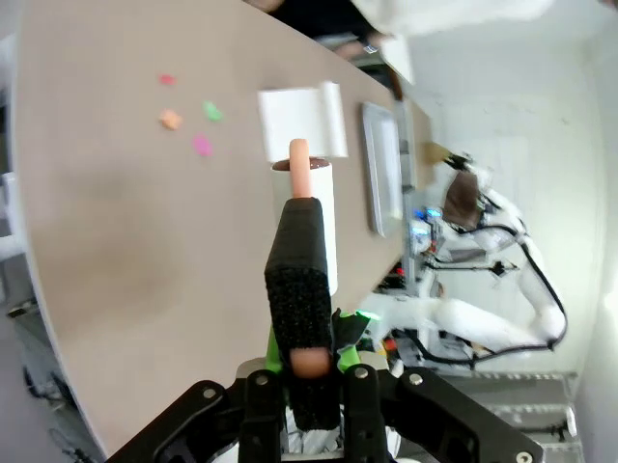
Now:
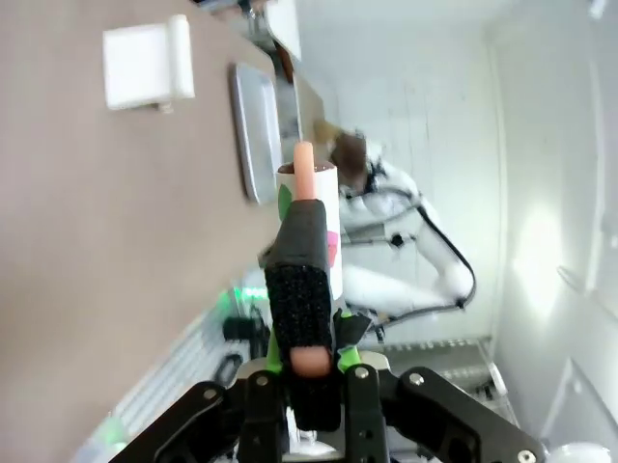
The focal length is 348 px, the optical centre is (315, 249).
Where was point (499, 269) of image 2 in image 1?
[592, 305]
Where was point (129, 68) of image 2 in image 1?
[288, 126]
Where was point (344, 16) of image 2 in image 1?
[451, 37]
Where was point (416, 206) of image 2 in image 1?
[520, 243]
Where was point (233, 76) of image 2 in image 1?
[360, 114]
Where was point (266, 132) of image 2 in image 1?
[387, 166]
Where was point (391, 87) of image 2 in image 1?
[498, 111]
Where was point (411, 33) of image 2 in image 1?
[517, 56]
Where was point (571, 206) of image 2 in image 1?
out of view
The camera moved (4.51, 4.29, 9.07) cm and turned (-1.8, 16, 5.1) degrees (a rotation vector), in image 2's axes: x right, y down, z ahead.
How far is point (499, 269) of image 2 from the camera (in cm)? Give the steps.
In image 1: (592, 305)
Lens distortion: too large to triangulate
Depth by eye ~ 382.0 cm
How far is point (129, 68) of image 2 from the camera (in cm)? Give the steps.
In image 1: (288, 126)
Lens distortion: too large to triangulate
Depth by eye ~ 34.8 cm
